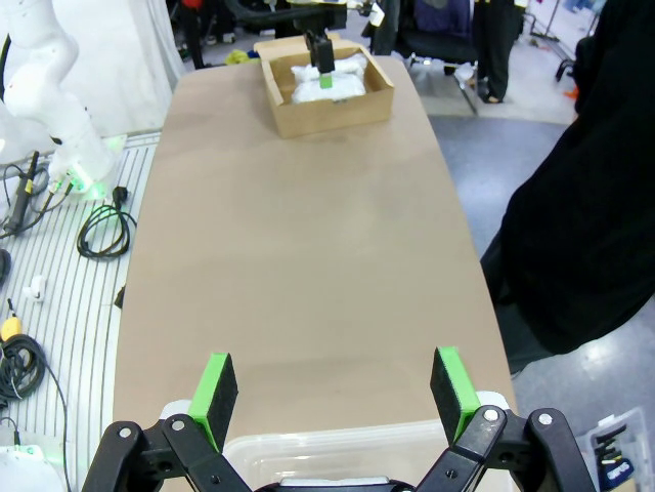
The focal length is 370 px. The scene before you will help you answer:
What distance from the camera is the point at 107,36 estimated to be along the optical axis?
137.8 centimetres

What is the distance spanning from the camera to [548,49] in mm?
2843

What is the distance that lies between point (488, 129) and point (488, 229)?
0.782m

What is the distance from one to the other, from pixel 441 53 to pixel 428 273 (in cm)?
177.8

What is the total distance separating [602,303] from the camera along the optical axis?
0.489 meters

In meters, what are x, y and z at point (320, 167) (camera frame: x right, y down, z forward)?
(-0.015, -0.163, 0.696)

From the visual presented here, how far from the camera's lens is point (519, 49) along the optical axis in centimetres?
275.7

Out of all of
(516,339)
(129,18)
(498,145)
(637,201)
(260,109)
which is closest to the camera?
(637,201)

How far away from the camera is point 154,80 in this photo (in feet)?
5.645

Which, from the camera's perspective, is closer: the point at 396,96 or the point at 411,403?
the point at 411,403

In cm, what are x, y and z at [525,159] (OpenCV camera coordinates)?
(119.0, -57.0, 199.3)

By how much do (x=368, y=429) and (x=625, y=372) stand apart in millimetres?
1738

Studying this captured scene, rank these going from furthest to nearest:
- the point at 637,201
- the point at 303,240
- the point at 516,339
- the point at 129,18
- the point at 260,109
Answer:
the point at 129,18
the point at 260,109
the point at 516,339
the point at 303,240
the point at 637,201

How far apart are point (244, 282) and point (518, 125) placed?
7.487 feet

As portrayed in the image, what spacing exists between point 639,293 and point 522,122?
84.47 inches

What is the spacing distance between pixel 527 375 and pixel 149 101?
232.9cm

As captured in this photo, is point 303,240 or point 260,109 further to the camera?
point 260,109

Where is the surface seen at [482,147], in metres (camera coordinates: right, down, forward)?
(0.910, -0.630, 2.020)

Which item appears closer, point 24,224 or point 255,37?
point 24,224

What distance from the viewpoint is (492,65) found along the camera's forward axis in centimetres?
202.8

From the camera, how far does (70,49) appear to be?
22.16 inches

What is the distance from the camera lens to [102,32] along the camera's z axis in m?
1.349

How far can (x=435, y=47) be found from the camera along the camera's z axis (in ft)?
6.064
